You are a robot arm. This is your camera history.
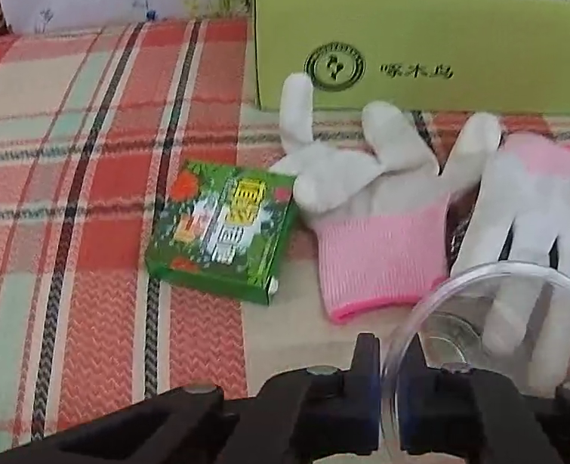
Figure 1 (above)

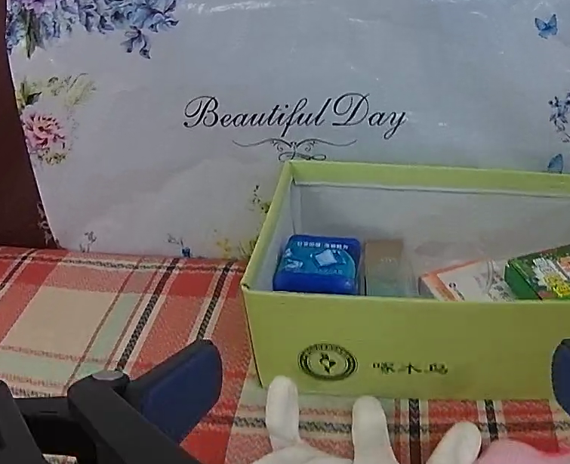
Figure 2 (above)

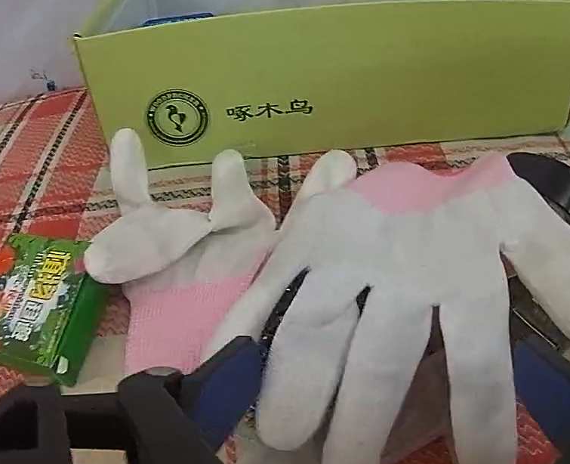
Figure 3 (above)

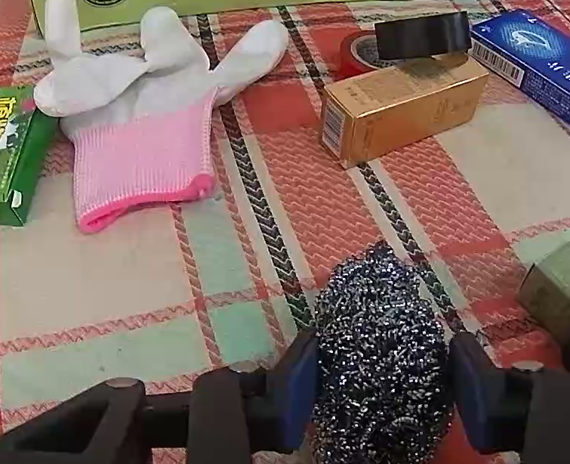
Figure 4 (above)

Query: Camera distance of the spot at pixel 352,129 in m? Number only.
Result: 0.226
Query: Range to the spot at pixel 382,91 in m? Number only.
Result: 0.231
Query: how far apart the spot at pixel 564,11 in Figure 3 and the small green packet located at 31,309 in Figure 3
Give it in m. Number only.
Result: 0.300
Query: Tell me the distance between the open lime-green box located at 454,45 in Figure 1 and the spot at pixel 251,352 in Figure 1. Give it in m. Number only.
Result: 0.213
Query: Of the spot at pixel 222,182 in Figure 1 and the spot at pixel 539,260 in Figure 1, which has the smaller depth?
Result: spot at pixel 539,260 in Figure 1
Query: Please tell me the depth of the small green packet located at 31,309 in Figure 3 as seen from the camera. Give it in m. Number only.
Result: 0.224
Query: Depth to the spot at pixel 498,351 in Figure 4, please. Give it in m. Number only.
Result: 0.187
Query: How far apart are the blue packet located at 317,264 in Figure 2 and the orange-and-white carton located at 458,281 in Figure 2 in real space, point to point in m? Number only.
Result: 0.115
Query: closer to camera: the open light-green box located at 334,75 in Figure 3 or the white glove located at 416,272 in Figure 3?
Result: white glove
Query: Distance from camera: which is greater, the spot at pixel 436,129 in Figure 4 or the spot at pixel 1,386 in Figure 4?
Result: spot at pixel 436,129 in Figure 4
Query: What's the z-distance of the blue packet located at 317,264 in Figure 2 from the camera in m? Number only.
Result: 0.387
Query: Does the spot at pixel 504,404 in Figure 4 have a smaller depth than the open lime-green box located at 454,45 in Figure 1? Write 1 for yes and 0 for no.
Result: 1
